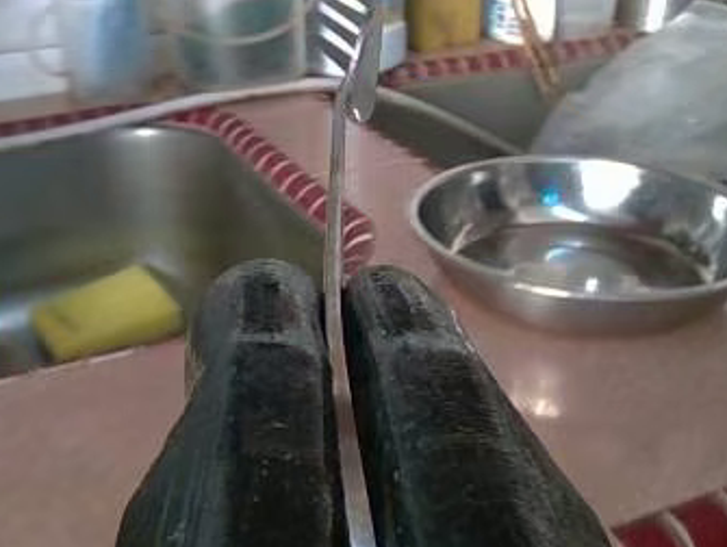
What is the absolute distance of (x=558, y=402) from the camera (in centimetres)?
30.5

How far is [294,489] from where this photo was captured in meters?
0.062

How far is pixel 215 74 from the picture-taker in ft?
2.022

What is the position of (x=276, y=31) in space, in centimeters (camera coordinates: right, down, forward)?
(-6.3, -17.3, 61.5)

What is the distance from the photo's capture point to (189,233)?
647 mm

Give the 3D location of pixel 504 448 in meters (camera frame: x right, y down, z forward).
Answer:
(0.010, 0.013, 0.068)

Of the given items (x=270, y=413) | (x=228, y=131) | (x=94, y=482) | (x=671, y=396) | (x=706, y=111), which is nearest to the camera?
(x=270, y=413)

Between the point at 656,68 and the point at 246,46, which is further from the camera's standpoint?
the point at 656,68

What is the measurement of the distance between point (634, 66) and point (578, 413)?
1.708ft

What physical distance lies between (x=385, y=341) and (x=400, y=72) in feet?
2.158

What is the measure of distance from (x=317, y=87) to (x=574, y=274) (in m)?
0.323

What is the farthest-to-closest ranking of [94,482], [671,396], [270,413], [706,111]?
[706,111], [671,396], [94,482], [270,413]

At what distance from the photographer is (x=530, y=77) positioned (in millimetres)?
766

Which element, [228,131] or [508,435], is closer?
[508,435]

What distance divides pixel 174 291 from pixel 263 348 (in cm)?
60.1

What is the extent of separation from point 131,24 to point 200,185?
12.9 cm

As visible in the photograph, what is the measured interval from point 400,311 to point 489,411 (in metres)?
0.017

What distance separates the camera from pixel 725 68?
69.3 cm

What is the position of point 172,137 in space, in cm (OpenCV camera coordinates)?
(-13.9, -9.9, 62.2)

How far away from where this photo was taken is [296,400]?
0.229 feet

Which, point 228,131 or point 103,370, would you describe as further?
point 228,131

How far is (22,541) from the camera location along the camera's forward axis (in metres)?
0.242

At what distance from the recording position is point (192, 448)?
6.7 cm
